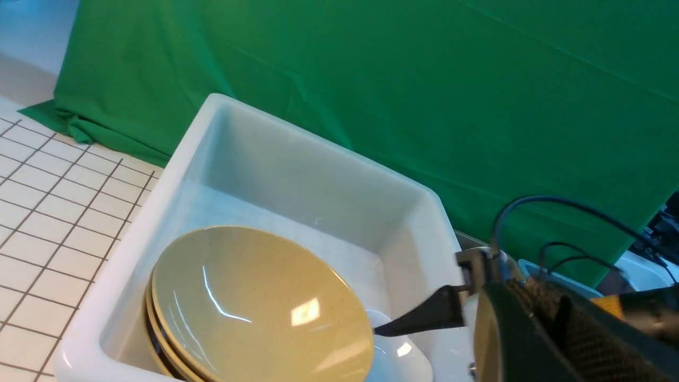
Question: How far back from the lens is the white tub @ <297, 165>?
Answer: 74.6 centimetres

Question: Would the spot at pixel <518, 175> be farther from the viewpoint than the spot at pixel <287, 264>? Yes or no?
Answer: Yes

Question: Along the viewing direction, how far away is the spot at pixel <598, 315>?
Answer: 9.5 centimetres

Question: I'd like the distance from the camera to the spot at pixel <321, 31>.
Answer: 69.2 centimetres

